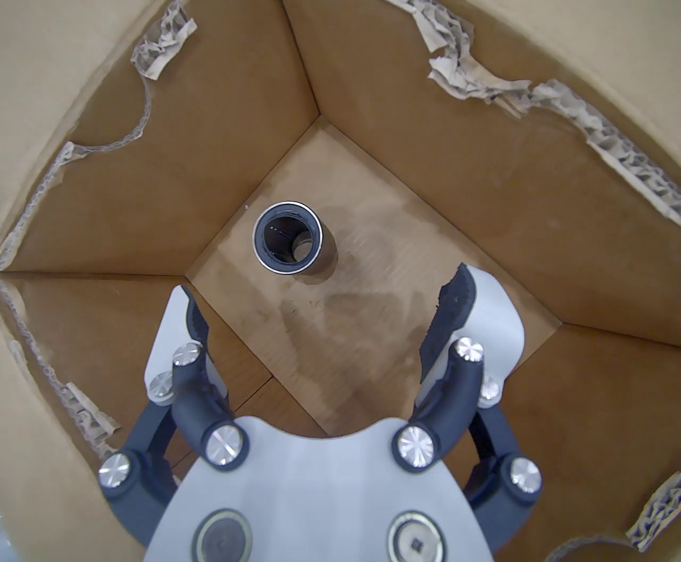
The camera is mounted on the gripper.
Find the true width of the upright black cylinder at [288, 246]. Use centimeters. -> roughly 5.1 cm
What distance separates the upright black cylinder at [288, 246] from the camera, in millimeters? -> roughly 226 mm
